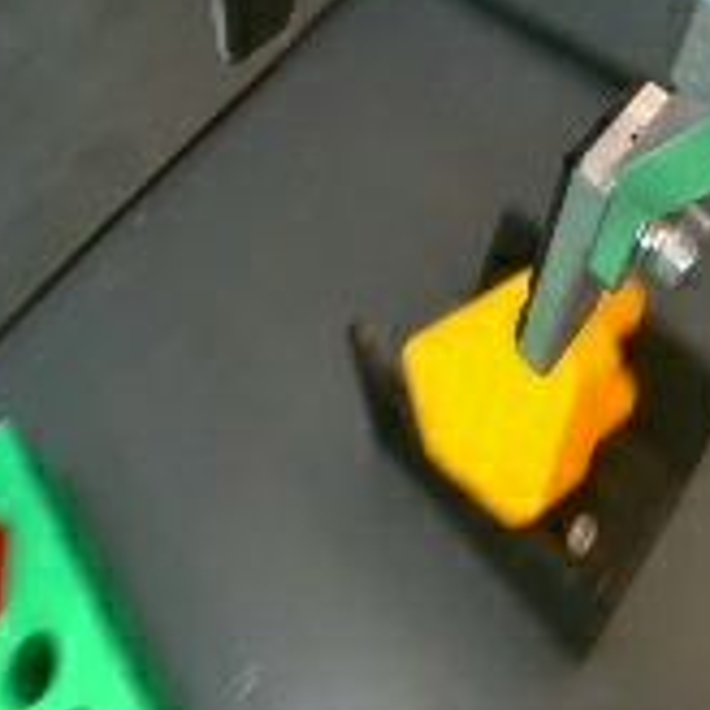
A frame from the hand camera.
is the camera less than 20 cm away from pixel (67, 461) nope
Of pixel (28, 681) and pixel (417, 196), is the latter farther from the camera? yep
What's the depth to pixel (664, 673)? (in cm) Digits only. 27.8
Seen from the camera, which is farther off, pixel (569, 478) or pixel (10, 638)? pixel (10, 638)
